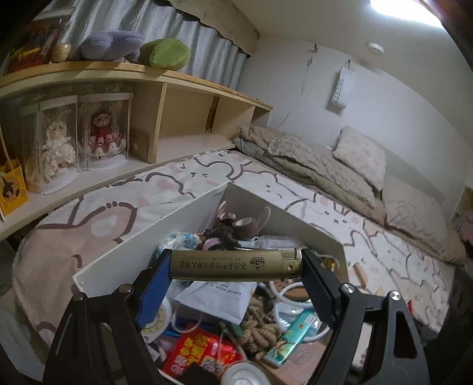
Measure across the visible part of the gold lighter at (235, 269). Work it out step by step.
Physical span ≈ 1.9 cm
Endpoints: (235, 250), (236, 281)
Span in pixels = sqrt((236 - 235)^2 + (281 - 250)^2) = 31 px
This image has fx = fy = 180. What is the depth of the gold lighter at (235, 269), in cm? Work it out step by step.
Depth = focal length * physical span / span in pixels = 180 * 1.9 / 31 = 11.0 cm
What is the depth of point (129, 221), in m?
0.302
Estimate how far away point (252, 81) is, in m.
1.192
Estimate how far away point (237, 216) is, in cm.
35.9
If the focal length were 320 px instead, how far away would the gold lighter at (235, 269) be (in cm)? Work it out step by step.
Depth = focal length * physical span / span in pixels = 320 * 1.9 / 31 = 19.6 cm
